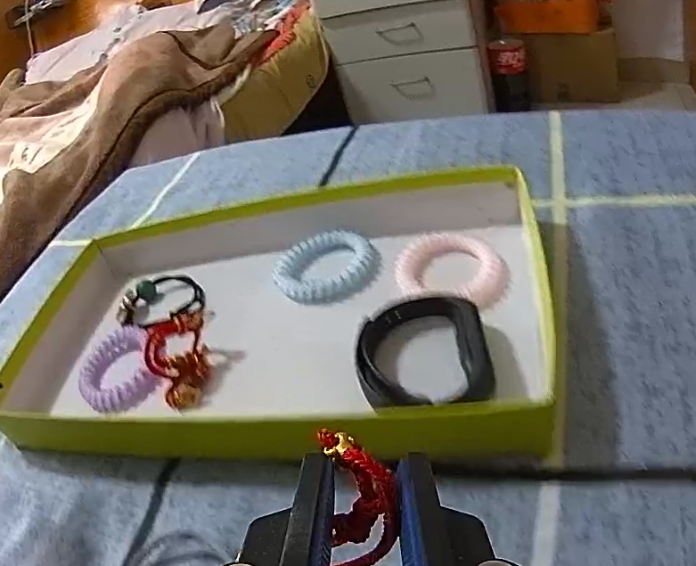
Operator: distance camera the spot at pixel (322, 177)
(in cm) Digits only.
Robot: 37.9
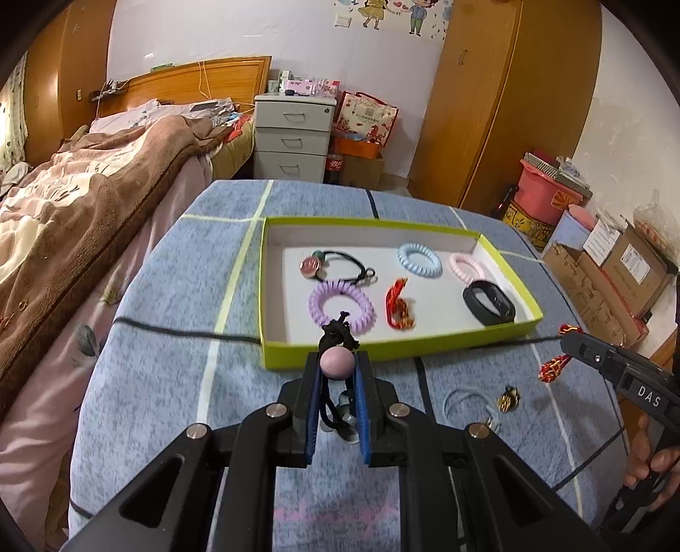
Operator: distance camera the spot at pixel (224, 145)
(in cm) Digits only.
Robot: 88.6
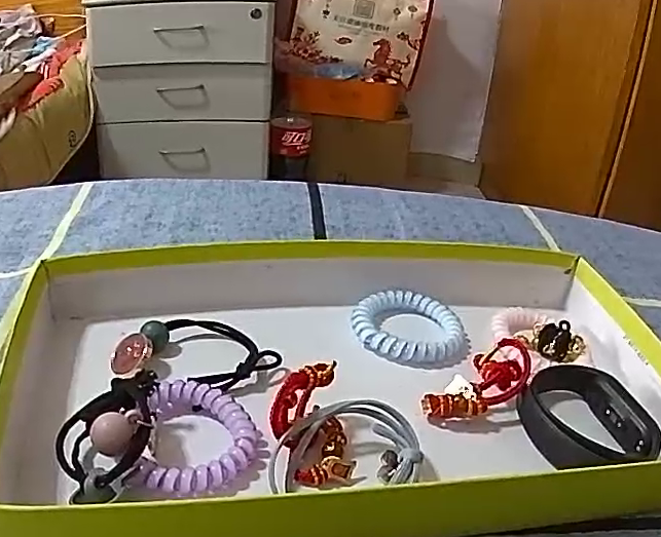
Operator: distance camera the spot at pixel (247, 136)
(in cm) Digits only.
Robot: 140.3
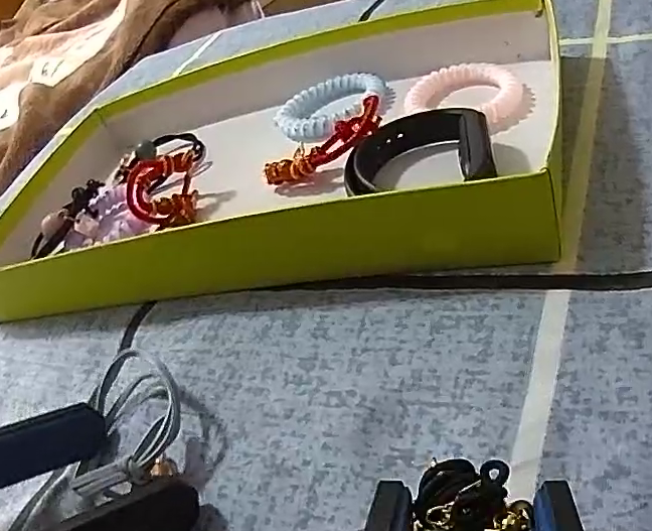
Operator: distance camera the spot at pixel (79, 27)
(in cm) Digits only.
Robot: 145.3
